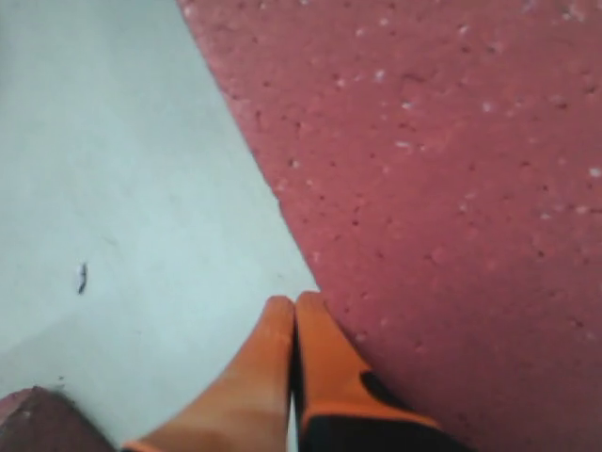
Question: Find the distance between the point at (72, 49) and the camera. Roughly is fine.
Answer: 0.15 m from the camera.

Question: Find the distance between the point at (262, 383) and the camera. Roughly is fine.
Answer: 0.08 m from the camera.

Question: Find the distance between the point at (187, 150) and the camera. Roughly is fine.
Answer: 0.15 m from the camera.

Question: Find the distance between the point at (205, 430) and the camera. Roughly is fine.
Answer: 0.06 m from the camera.

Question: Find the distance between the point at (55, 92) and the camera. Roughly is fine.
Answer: 0.15 m from the camera.

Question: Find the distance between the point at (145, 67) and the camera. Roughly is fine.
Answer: 0.15 m from the camera.

